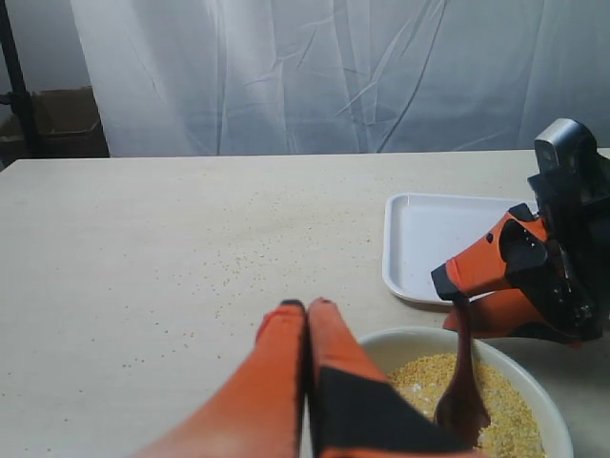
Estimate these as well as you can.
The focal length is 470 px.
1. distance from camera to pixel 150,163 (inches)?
28.0 in.
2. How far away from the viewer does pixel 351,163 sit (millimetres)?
682 mm.
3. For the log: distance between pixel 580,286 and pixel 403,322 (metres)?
0.153 m.
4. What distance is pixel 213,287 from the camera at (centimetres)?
44.5 cm.
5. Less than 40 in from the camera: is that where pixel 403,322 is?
Yes.
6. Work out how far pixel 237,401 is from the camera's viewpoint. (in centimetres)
7.3 cm.
